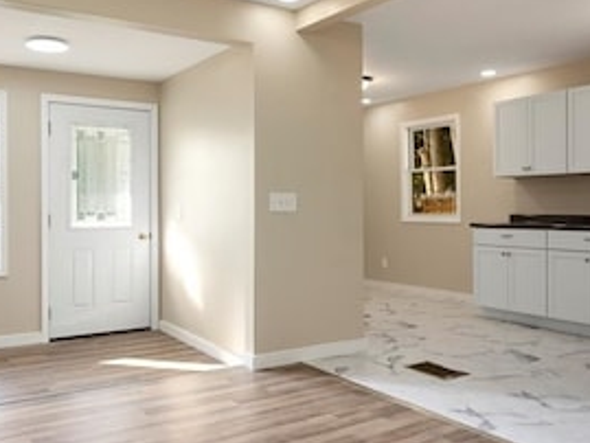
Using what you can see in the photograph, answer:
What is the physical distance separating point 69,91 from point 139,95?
66cm

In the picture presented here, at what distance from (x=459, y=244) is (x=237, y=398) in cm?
436

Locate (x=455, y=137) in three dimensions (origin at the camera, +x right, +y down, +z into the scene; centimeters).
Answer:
(194, -105, 730)

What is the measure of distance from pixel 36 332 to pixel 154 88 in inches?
98.7

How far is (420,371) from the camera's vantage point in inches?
164

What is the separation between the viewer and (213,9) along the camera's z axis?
386 centimetres

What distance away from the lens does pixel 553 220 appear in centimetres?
633

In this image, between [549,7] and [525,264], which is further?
[525,264]

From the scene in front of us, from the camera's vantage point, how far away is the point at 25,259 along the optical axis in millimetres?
4893

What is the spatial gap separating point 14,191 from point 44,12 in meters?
2.08

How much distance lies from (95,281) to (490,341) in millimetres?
3553

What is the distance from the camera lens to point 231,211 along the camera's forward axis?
4402mm

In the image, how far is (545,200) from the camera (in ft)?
21.3

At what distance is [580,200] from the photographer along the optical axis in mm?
6213

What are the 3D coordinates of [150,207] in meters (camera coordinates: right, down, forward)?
(-1.42, -0.14, 5.49)

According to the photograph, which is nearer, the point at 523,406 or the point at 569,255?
the point at 523,406

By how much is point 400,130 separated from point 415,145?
0.31 m

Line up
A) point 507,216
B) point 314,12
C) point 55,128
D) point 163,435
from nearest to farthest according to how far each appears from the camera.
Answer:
point 163,435, point 314,12, point 55,128, point 507,216

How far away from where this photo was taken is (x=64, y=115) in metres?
5.06

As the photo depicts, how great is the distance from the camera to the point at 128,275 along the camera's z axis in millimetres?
5400

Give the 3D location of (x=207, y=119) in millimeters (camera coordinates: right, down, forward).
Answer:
(-748, -851, 4736)

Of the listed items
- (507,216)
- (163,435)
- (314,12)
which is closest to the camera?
(163,435)

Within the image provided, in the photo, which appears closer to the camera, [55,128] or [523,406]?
[523,406]
